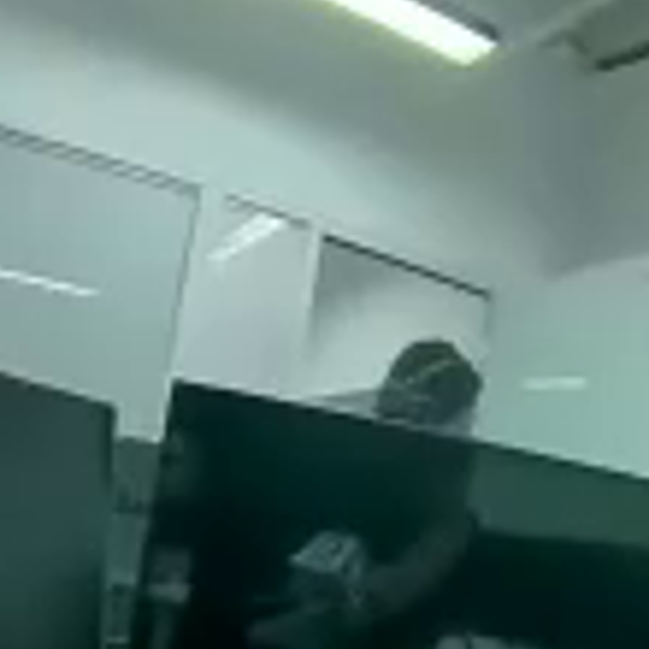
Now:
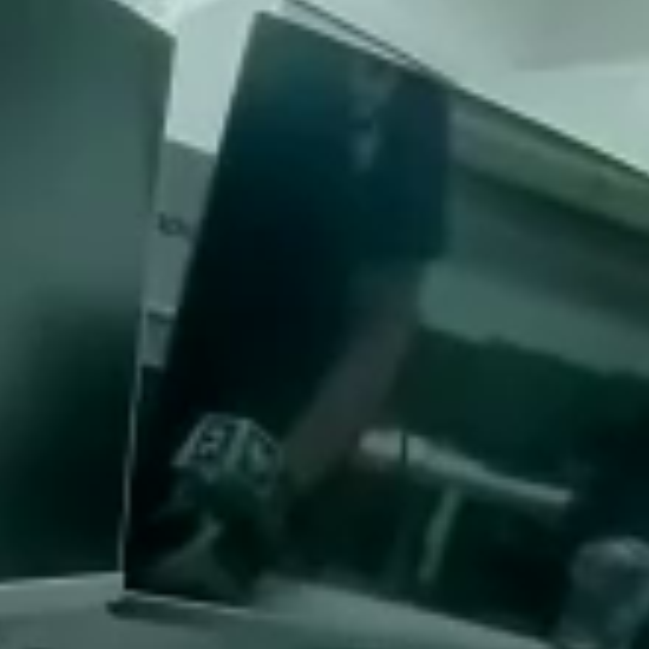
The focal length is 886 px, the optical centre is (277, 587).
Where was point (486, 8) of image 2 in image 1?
[512, 222]
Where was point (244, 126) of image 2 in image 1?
[170, 470]
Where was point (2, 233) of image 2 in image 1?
out of view
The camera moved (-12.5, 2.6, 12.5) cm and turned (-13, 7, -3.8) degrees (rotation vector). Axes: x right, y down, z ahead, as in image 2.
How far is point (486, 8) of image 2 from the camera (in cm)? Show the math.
Same point in image 1: (512, 222)
Lens distortion: too large to triangulate
Depth by eye ≈ 329.8 cm
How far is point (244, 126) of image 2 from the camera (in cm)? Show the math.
Same point in image 1: (170, 470)
Lens distortion: too large to triangulate
Depth by eye ≈ 46.8 cm
